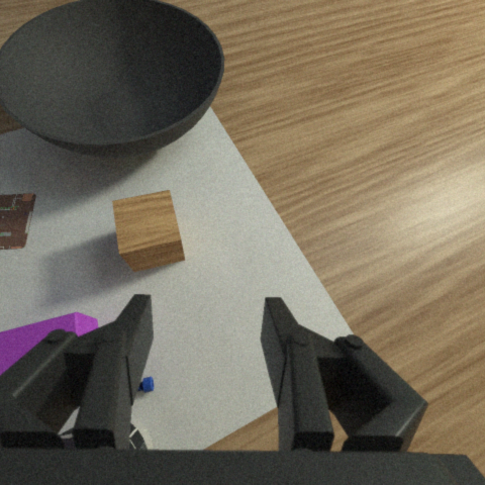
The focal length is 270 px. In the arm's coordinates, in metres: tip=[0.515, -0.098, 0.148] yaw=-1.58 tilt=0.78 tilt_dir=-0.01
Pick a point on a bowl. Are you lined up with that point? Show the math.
Bowl: pixel (109, 76)
Spot straight below the gripper: (206, 336)
Gap right in the picture ≈ -0.118 m
Gap up in the picture ≈ 0.272 m
Picture right, in the arm's axes = (cos(yaw), sin(yaw)) = (cos(-1.58), sin(-1.58)) = (-0.009, -1.000)
Picture up, in the arm's axes = (-sin(yaw), cos(yaw)) = (1.000, -0.009)
Move = gap right × picture right + gap up × picture up = -0.118 × (-0.009, -1.000) + 0.272 × (1.000, -0.009) = (0.273, 0.116) m
Goal = tip + move = (0.515, -0.098) + (0.273, 0.116) = (0.788, 0.018) m
Distance to move = √(0.273² + 0.116²) = 0.297 m
Lined up (within 0.02 m)? 0.297 ≥ 0.02, so no
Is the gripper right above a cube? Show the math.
Cube: pixel (148, 230)
Spot straight below the gripper: (206, 336)
Gap right in the picture ≈ -0.044 m
Gap up in the picture ≈ 0.066 m
Picture right, in the arm's axes = (cos(yaw), sin(yaw)) = (cos(-1.58), sin(-1.58)) = (-0.009, -1.000)
Picture up, in the arm's axes = (-sin(yaw), cos(yaw)) = (1.000, -0.009)
Move = gap right × picture right + gap up × picture up = -0.044 × (-0.009, -1.000) + 0.066 × (1.000, -0.009) = (0.066, 0.043) m
Goal = tip + move = (0.515, -0.098) + (0.066, 0.043) = (0.581, -0.055) m
Distance to move = √(0.066² + 0.043²) = 0.079 m
Lined up (within 0.02 m)? 0.079 ≥ 0.02, so no
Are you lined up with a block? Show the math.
Block: pixel (1, 354)
Spot straight below the gripper: (206, 336)
Gap right in the picture ≈ -0.120 m
Gap up in the picture ≈ -0.015 m
Picture right, in the arm's axes = (cos(yaw), sin(yaw)) = (cos(-1.58), sin(-1.58)) = (-0.009, -1.000)
Picture up, in the arm's axes = (-sin(yaw), cos(yaw)) = (1.000, -0.009)
Move = gap right × picture right + gap up × picture up = -0.120 × (-0.009, -1.000) + (-0.015) × (1.000, -0.009) = (-0.014, 0.120) m
Goal = tip + move = (0.515, -0.098) + (-0.014, 0.120) = (0.501, 0.022) m
Distance to move = √((-0.014)² + 0.120²) = 0.121 m
Lined up (within 0.02 m)? 0.121 ≥ 0.02, so no
